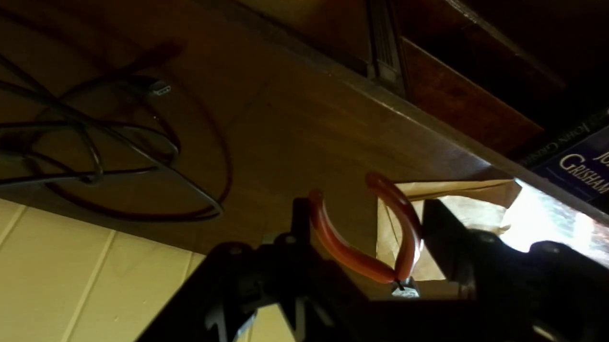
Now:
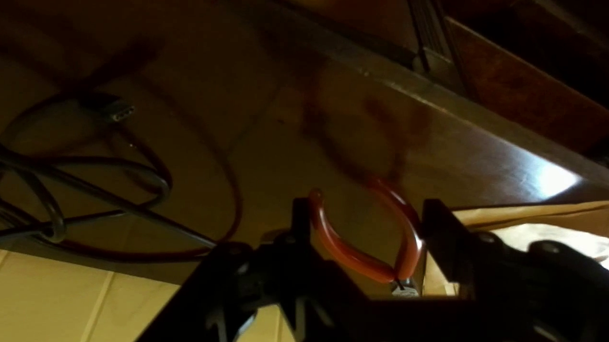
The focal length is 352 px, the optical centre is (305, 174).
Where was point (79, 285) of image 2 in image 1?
[84, 242]
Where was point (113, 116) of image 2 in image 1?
[156, 91]
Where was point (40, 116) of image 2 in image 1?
[87, 90]
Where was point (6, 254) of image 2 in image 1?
[24, 209]
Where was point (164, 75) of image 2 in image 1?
[187, 66]
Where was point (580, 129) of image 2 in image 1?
[507, 132]
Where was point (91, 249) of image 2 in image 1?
[101, 208]
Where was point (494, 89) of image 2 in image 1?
[439, 96]
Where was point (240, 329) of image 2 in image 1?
on the gripper
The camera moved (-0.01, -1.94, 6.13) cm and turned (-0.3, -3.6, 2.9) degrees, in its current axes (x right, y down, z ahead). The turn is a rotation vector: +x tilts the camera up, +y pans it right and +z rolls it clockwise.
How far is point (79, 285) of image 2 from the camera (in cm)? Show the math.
Match in image 1: (84, 242)
Lens distortion: small
With the camera's turn undone = (84, 242) rotated by (0.3, 3.6, -2.9) degrees = (117, 248)
Parallax in x = 117 - 79 = 38 px
Pixels from centre = 117 - 305 = -188 px
Depth = (focal length * move right - pixels from centre * move ahead) / parallax = (352 * (-0.01) - (-188) * 6.13) / 38 = (-3.52 - (-1152.44)) / 38 = 1148.92 / 38 = 30.2 cm
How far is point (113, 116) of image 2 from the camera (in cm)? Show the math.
Match in image 1: (156, 91)
Lens distortion: small
With the camera's turn undone = (156, 91) rotated by (0.3, 3.6, -2.9) degrees = (177, 98)
Parallax in x = 177 - 113 = 64 px
Pixels from centre = 177 - 305 = -128 px
Depth = (focal length * move right - pixels from centre * move ahead) / parallax = (352 * (-0.01) - (-128) * 6.13) / 64 = (-3.52 - (-784.64)) / 64 = 781.12 / 64 = 12.2 cm
